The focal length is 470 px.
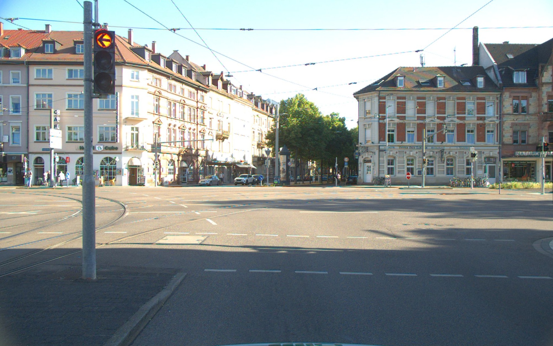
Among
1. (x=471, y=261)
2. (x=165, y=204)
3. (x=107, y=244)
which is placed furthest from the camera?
(x=165, y=204)

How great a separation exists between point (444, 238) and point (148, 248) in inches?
260

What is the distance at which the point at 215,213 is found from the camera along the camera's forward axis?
50.6 feet

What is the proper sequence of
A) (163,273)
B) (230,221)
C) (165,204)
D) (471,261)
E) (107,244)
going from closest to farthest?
1. (163,273)
2. (471,261)
3. (107,244)
4. (230,221)
5. (165,204)

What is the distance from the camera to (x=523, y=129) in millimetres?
58228

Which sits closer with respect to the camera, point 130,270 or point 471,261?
point 130,270

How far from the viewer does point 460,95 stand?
58205mm

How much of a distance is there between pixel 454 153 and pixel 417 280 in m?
55.1

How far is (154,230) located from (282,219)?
14.2 ft

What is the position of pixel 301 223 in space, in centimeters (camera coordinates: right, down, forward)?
(59, 144, 1310)

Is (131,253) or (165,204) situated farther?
(165,204)

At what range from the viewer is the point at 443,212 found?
1699cm

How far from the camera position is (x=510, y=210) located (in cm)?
1818

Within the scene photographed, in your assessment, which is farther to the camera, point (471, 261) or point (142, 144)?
point (142, 144)

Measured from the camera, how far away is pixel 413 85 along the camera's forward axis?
2313 inches

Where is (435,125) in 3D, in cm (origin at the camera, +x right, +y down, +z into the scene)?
(1922, -534, 5800)

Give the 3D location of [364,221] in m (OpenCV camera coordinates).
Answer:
(2.48, 1.47, 13.89)

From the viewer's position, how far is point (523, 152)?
56.2m

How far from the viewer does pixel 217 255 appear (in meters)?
8.15

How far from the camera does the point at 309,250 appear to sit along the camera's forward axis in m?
8.88

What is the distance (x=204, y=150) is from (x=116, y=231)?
65.4 meters

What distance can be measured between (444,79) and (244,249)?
5729 cm

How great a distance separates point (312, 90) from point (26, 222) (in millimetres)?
14962
